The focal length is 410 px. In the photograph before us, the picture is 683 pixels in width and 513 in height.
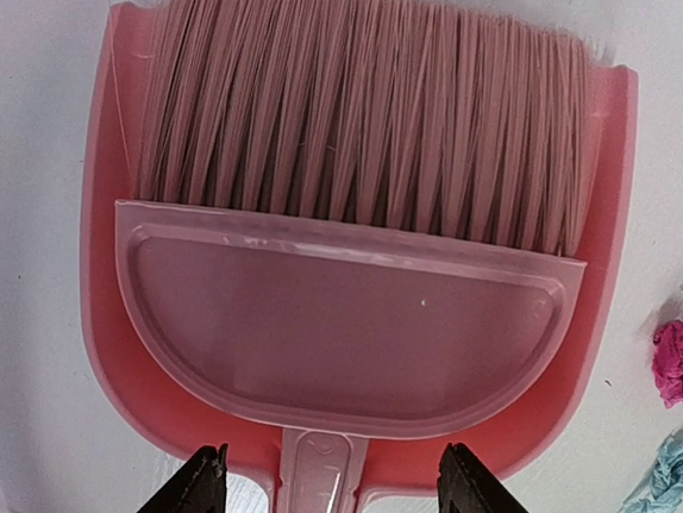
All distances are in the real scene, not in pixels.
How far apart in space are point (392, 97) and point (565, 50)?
0.052 m

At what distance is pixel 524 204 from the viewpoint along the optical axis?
99mm

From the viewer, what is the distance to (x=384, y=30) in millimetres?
92

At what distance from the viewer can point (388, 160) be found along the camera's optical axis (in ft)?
0.313

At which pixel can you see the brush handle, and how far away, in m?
(314,486), 0.099 m

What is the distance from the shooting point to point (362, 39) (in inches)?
3.63

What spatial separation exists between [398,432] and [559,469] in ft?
0.327

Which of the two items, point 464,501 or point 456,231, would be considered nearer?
point 464,501

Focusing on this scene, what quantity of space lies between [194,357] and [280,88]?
0.070m

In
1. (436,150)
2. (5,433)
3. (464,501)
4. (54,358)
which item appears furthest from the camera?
(5,433)

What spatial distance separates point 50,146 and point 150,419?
0.305 ft

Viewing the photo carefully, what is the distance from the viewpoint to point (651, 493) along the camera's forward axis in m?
0.137

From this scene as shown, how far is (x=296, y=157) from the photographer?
0.095 m

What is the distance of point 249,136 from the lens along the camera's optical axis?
0.309 ft

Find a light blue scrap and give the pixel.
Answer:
(664, 483)

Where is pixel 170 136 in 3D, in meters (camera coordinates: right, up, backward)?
(-0.043, 0.031, -0.094)

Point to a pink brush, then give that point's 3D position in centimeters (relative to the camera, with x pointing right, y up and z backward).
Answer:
(345, 326), at (0.1, -1.6, -9.4)

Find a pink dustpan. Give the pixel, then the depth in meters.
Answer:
(105, 337), 0.095 meters

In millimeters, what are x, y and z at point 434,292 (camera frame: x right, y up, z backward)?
(22, -8, -93)

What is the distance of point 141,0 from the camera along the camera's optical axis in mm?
93

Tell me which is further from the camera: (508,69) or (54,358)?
(54,358)
